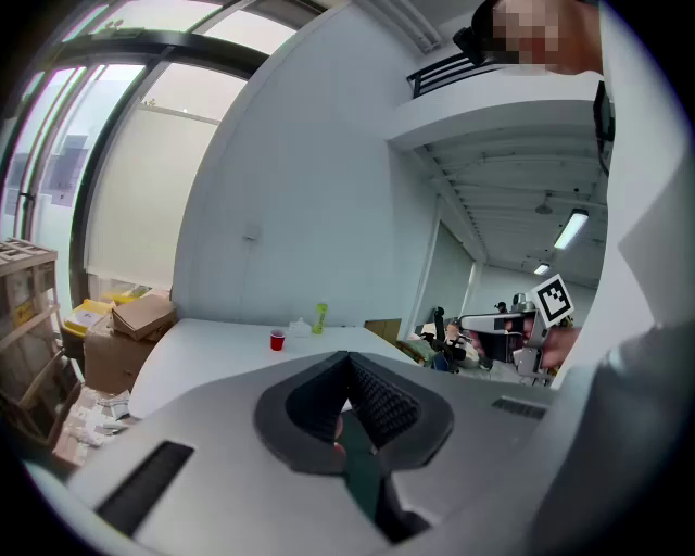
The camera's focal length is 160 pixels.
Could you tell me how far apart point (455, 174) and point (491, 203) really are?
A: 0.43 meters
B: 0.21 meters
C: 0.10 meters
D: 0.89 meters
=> D
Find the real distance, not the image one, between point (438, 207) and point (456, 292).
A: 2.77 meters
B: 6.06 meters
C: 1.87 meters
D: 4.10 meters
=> A
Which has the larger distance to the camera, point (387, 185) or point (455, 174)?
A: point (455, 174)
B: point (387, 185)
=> A
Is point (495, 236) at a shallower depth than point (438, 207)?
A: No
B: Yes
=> A
